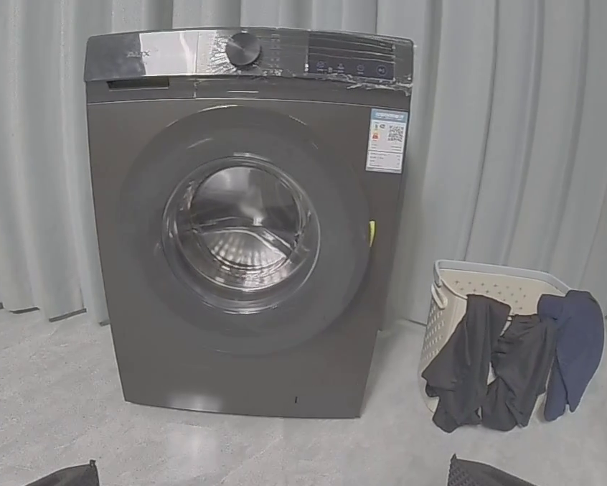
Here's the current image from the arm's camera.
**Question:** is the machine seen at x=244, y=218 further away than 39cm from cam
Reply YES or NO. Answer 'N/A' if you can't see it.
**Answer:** YES

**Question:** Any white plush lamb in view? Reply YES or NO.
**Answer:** NO

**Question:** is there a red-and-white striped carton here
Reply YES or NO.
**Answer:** NO

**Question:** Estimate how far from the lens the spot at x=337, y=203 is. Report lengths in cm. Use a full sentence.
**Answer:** The camera sees the spot at x=337, y=203 at a depth of 65.8cm.

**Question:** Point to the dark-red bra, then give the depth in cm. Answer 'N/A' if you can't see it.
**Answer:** N/A

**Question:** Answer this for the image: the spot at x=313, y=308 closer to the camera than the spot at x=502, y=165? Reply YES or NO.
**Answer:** YES

